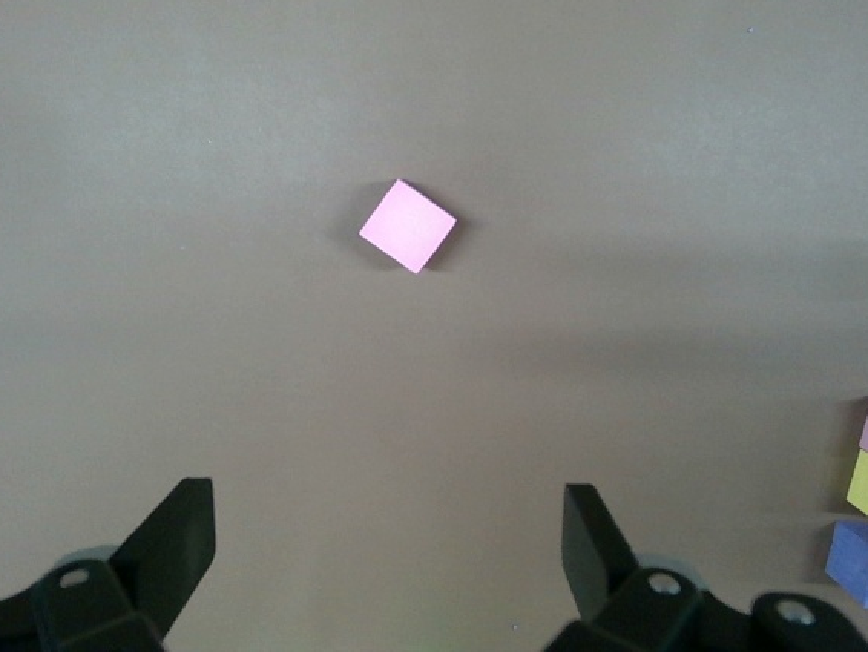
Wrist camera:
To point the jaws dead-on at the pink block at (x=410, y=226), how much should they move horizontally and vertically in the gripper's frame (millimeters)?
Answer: It's 5 millimeters left and 87 millimeters up.
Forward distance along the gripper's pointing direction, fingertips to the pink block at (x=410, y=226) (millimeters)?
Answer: 369 millimeters or so.
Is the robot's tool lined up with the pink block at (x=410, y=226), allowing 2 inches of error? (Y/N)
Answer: N
